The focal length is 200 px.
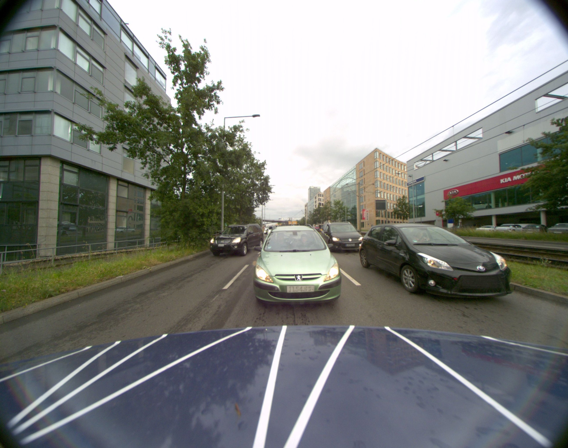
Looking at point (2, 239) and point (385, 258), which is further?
point (2, 239)

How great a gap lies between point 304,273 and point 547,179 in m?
26.1

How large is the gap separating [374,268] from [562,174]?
74.2 ft

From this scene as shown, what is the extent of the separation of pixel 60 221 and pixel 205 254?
14.1 m

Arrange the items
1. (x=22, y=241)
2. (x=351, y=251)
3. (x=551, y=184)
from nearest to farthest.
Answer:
(x=351, y=251) → (x=22, y=241) → (x=551, y=184)

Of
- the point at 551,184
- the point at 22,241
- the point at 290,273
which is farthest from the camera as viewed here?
the point at 551,184

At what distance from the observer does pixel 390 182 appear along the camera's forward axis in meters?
74.8

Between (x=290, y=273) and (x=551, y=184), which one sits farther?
(x=551, y=184)

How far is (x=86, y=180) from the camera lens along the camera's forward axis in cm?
1791

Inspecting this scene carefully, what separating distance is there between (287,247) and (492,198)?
2204 inches

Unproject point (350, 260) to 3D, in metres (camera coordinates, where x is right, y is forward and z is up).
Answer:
(2.89, 8.75, -1.52)

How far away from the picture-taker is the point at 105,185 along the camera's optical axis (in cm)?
1976

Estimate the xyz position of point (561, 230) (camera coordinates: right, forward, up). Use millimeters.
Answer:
(30586, 22109, -483)

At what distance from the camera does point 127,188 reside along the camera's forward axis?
22554 mm

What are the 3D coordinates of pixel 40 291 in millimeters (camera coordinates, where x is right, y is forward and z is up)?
(-5288, 4307, -1404)

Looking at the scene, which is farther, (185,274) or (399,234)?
(185,274)

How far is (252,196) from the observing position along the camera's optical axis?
2694 centimetres

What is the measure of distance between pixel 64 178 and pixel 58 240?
509 centimetres

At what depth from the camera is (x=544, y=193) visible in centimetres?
1751

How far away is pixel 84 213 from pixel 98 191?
8.28ft

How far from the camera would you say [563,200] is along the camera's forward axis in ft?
60.5

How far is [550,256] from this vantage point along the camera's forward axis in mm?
8868

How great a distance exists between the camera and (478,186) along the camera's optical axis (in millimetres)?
34935
